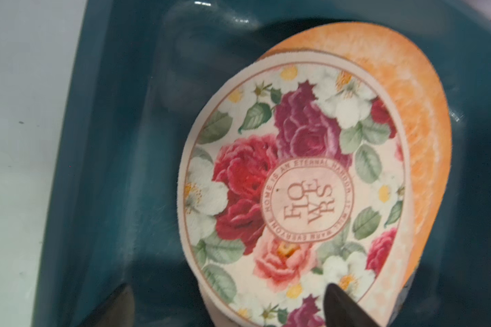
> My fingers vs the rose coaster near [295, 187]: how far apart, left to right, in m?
I'd say 0.041m right.
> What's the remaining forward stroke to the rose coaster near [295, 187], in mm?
Looks like 68mm.
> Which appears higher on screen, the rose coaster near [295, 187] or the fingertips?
In the photo, the rose coaster near [295, 187] appears higher than the fingertips.
